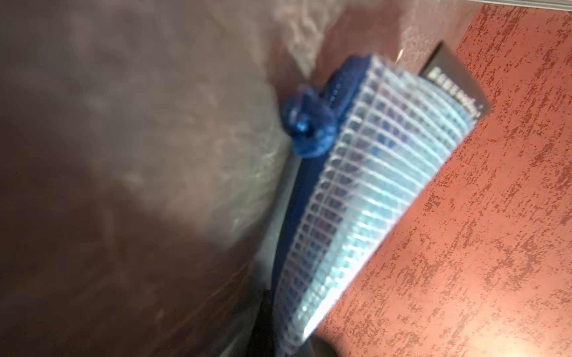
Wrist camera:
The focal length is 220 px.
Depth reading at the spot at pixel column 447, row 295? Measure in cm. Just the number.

53.9

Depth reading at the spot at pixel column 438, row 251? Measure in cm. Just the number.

54.0

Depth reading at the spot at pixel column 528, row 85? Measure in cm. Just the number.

44.7

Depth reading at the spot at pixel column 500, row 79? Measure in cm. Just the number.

46.6

